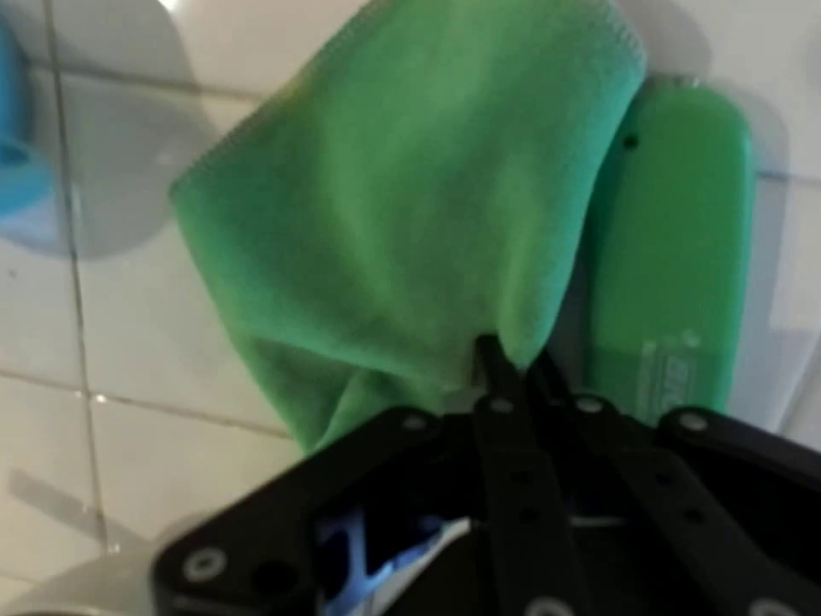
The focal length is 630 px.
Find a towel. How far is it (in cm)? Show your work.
Pixel: (382, 204)
Endpoints: (216, 305), (640, 84)
Apparent span = √((640 - 216)² + (305 - 84)²) = 478 px
Physical span ≈ 12.4 cm
Depth = focal length × physical span / apparent span = 630 × 12.4 / 478 = 16.3 cm
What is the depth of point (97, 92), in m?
0.18
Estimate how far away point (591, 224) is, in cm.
15.3
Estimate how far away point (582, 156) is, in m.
0.15
